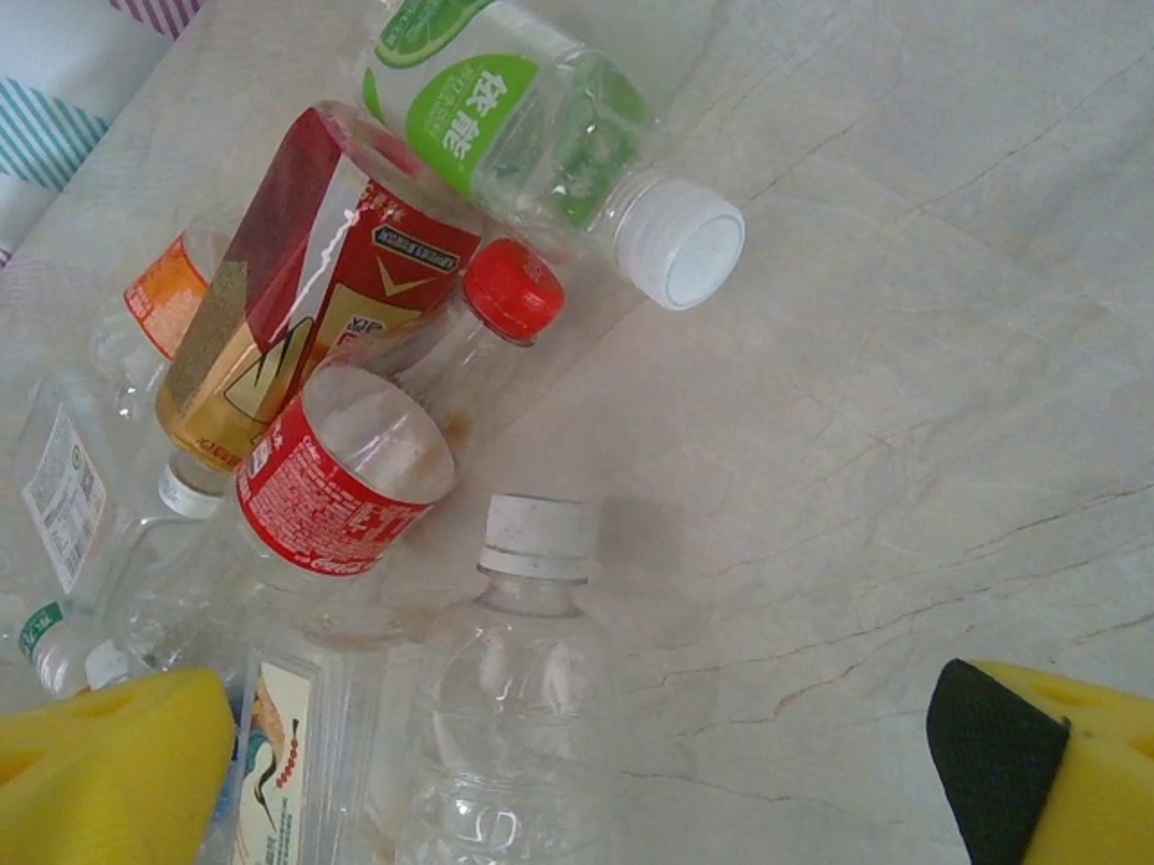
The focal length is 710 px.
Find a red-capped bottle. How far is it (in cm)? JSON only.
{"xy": [511, 292], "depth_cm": 21.1}
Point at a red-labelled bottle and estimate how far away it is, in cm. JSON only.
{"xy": [341, 474], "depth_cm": 22.3}
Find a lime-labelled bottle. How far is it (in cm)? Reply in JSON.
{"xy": [523, 127], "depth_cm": 19.7}
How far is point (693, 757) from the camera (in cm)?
20.7
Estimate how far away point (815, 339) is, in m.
0.200
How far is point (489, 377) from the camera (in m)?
0.267
